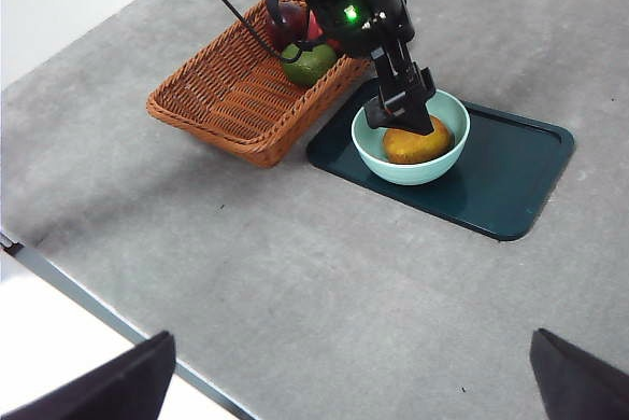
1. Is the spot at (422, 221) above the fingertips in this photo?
yes
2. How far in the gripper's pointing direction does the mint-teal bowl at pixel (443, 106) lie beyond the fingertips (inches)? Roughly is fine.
17
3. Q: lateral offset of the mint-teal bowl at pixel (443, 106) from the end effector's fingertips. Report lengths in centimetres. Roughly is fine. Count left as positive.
-10
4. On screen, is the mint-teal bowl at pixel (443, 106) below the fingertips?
no
